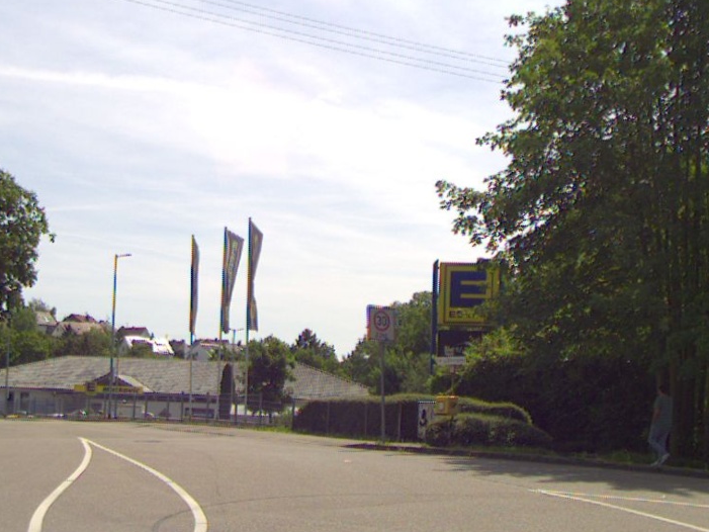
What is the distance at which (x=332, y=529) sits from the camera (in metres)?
9.72

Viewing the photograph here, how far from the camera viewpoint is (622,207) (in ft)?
91.5

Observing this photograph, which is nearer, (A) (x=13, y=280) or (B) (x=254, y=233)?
(A) (x=13, y=280)

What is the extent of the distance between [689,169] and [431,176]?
6179mm

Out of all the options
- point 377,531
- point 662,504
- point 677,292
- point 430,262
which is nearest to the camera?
point 377,531

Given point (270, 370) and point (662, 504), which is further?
point (270, 370)

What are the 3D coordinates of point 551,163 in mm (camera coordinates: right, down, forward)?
(4275, -2130, 23355)

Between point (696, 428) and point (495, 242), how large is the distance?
6.70 metres

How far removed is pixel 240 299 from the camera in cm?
3881

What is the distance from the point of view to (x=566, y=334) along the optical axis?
26.6 meters

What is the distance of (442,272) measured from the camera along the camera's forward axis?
3964cm

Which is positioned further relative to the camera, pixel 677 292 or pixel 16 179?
pixel 16 179

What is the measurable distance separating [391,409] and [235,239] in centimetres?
1517

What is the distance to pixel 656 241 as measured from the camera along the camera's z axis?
27.7m

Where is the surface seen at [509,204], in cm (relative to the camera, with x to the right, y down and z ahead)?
(347, -130, 2389)

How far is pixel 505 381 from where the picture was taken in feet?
110

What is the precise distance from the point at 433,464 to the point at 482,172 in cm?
892

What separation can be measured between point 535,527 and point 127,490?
5.10 metres

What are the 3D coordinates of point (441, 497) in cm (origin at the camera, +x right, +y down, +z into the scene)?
(110, 286, 1284)

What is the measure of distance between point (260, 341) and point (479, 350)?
30.1m

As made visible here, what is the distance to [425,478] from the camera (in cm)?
1509

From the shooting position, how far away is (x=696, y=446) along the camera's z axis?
24921 millimetres

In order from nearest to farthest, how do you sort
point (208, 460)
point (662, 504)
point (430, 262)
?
point (662, 504), point (208, 460), point (430, 262)
